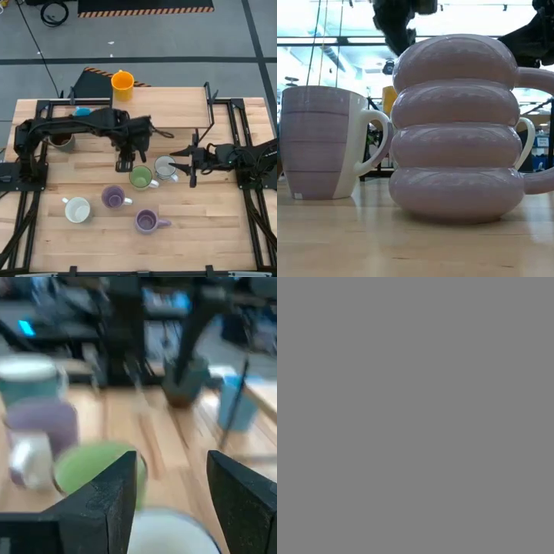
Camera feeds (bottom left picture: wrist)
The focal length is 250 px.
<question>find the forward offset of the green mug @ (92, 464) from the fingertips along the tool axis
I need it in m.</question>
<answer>0.139 m</answer>
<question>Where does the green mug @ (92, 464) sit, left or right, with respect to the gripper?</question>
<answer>Left</answer>
